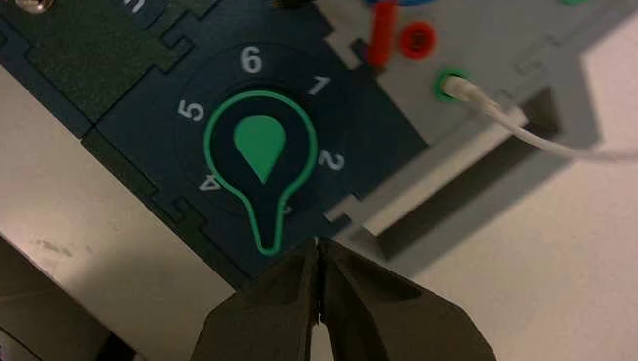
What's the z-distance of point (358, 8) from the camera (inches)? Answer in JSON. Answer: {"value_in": 6.3}
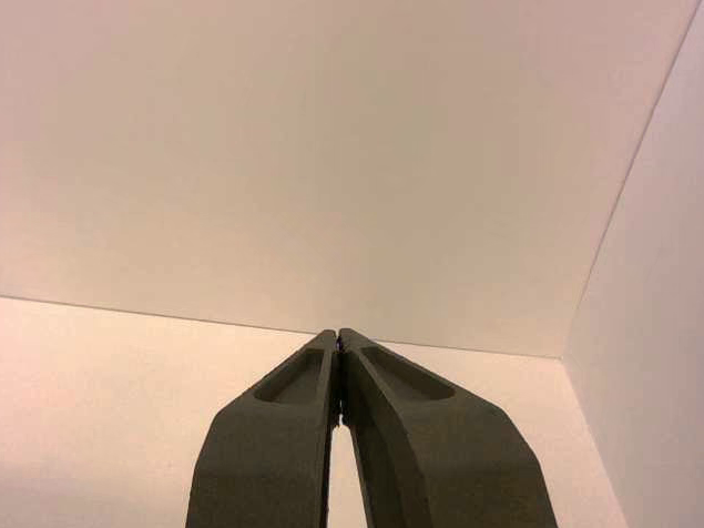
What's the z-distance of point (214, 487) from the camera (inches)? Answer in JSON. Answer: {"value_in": 2.6}
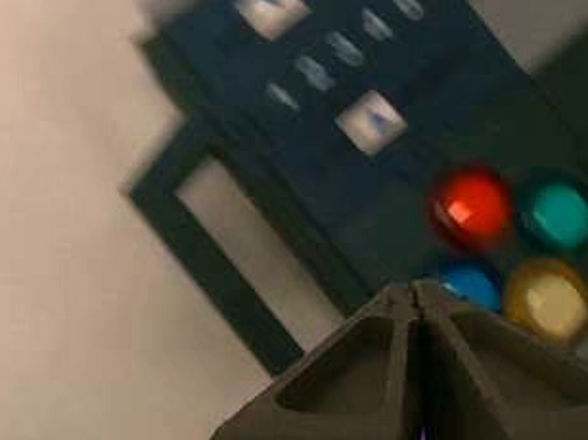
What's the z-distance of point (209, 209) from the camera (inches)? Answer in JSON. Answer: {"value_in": 14.2}
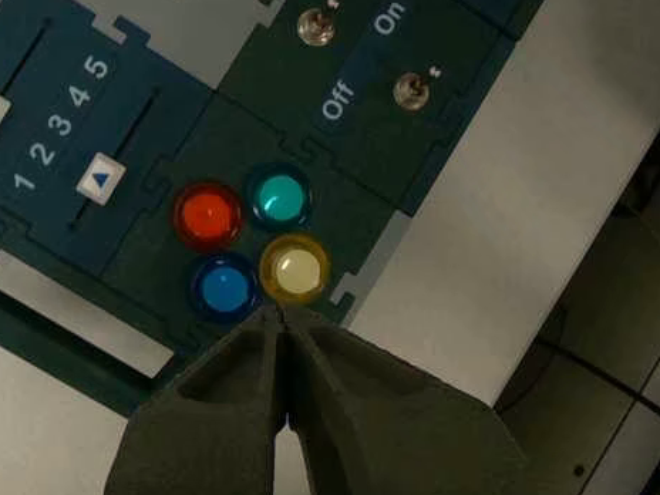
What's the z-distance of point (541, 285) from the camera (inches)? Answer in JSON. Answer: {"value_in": 16.4}
